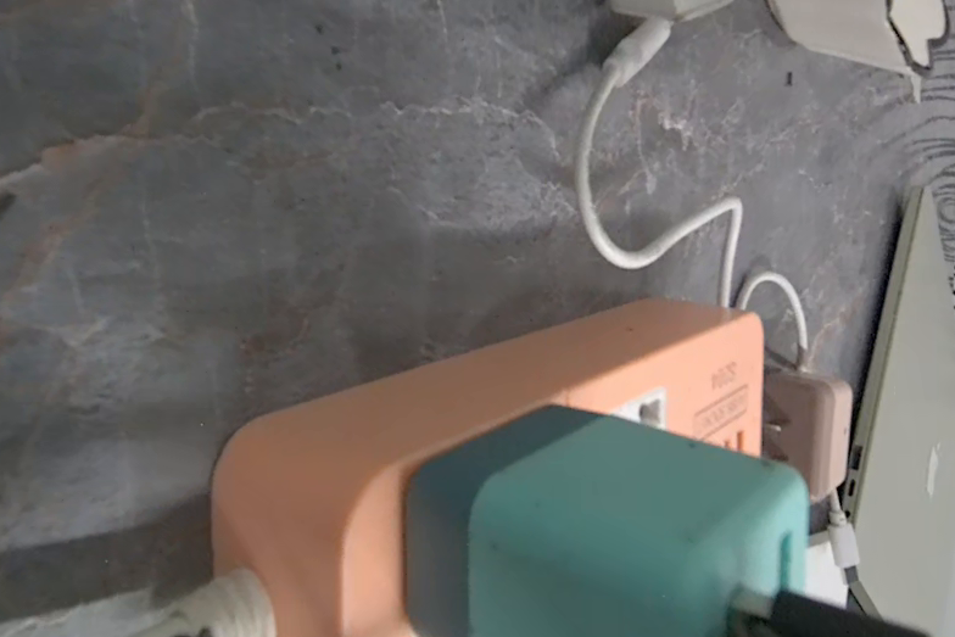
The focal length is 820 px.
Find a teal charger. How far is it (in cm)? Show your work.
Location: (586, 529)
Edges: (418, 469), (727, 616)
Apparent size = √((727 - 418)² + (616 - 469)²) = 342 px
Physical size ≈ 4.4 cm
Depth = focal length · physical size / apparent size = 820 · 4.4 / 342 = 10.5 cm
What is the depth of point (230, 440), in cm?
13.2
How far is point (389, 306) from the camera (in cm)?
15.9
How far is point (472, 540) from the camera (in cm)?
10.8
